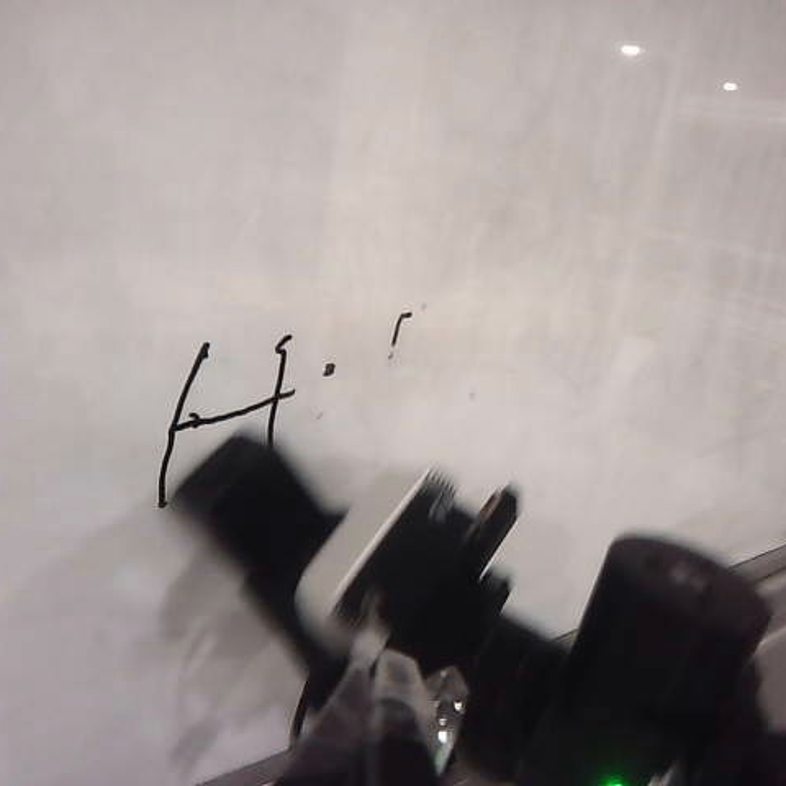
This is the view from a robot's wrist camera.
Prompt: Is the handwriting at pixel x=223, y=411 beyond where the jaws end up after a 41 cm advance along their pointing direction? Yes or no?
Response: No

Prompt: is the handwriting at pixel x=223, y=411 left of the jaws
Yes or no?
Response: Yes

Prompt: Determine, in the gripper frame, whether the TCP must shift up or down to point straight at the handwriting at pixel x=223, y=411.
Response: Down

